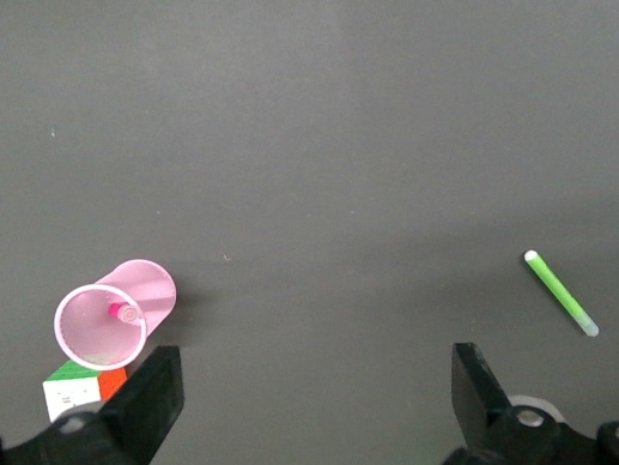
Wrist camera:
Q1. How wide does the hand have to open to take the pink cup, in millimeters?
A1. 82 mm

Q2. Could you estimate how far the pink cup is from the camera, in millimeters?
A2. 514 mm

